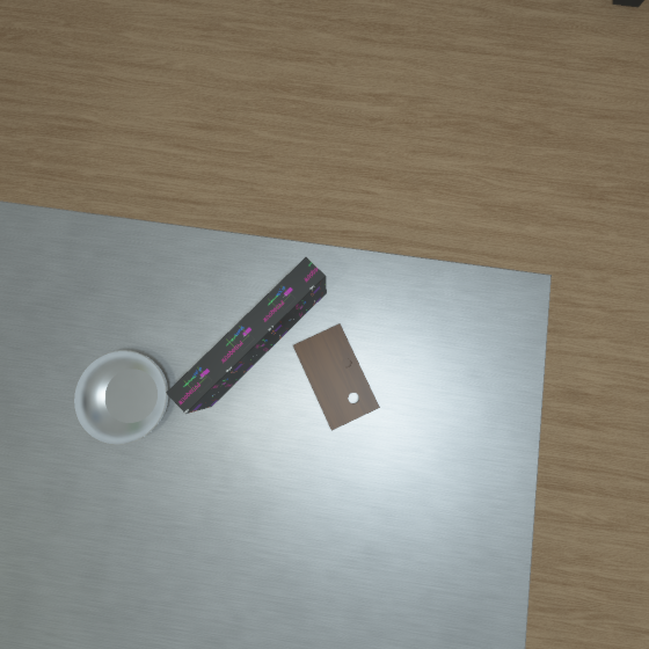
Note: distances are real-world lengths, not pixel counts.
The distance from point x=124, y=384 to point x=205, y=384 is 16.1 cm.
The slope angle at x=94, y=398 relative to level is 36 degrees.
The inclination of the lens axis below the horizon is 83 degrees.
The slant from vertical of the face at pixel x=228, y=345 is 90 degrees.
